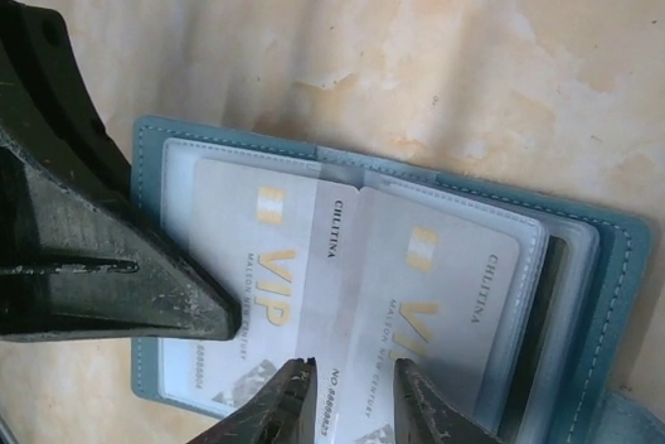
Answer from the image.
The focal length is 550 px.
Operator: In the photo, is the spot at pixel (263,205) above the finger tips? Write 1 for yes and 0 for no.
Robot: 1.
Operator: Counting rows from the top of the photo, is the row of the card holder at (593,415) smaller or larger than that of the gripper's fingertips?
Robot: Larger.
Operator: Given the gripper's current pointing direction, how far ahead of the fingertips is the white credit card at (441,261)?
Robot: 1.6 centimeters.
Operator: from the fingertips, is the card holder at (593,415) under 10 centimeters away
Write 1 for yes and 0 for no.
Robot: 1
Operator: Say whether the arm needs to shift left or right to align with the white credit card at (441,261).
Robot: Right.
